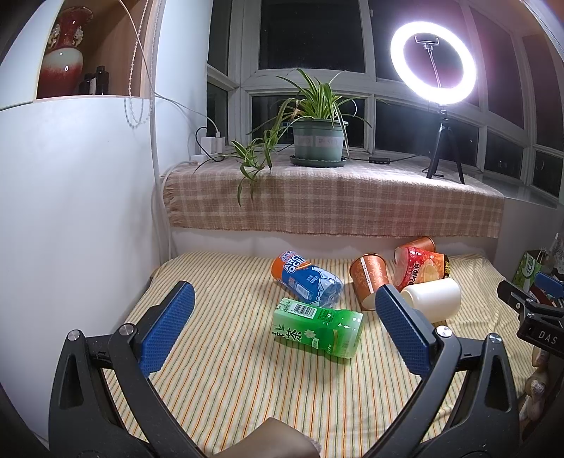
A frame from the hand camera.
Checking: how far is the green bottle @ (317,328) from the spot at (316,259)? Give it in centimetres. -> roughly 25.6 centimetres
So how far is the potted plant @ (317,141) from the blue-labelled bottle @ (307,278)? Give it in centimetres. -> 32.9 centimetres
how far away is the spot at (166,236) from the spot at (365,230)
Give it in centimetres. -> That's roughly 48.7 centimetres.
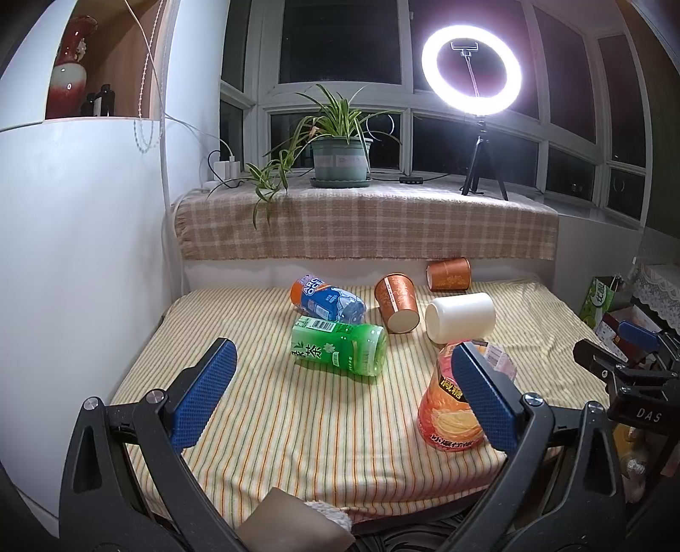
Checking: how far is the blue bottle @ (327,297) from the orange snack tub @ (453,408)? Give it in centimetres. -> roughly 25.3 centimetres
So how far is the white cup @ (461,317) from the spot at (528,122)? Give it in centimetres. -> 149.2 centimetres
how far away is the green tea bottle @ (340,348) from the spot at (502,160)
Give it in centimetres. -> That's roughly 145.2 centimetres.
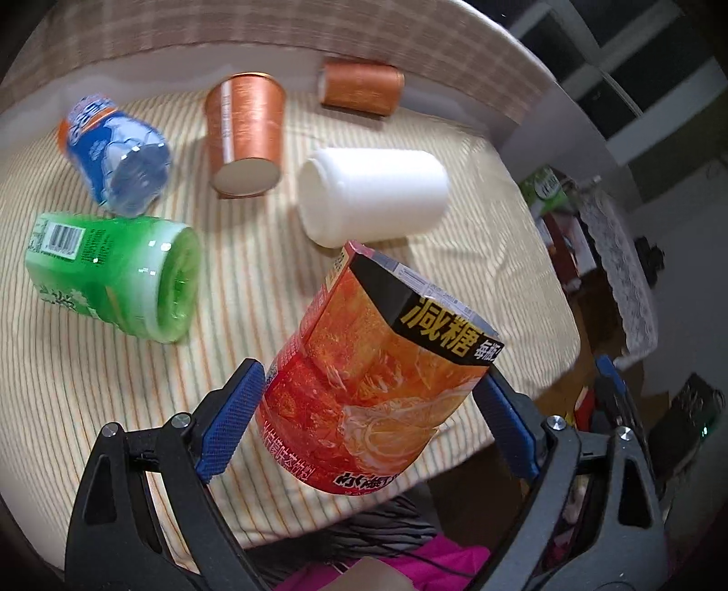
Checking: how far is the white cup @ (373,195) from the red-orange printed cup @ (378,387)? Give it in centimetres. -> roughly 12.6 centimetres
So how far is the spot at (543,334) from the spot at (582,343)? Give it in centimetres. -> 84.4 centimetres
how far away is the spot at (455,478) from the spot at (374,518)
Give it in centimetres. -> That's roughly 84.6 centimetres.
